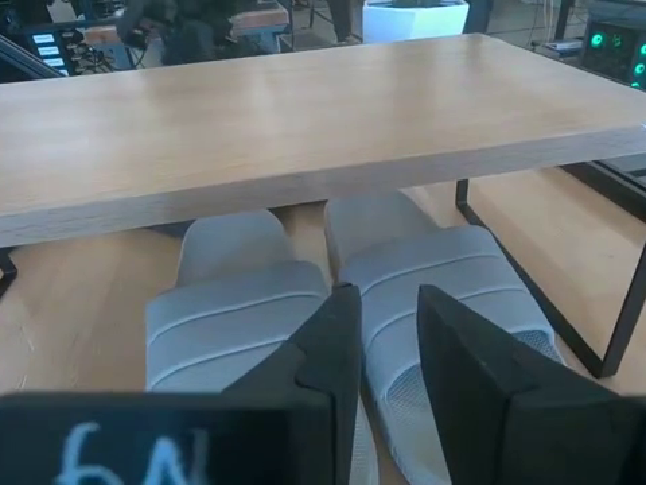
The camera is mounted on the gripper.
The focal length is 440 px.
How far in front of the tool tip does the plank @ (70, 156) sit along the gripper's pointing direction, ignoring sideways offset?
6.9 cm.

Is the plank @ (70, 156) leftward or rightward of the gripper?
Left.

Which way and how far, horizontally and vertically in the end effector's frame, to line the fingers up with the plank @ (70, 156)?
Left by 11.5 cm, up by 2.8 cm.

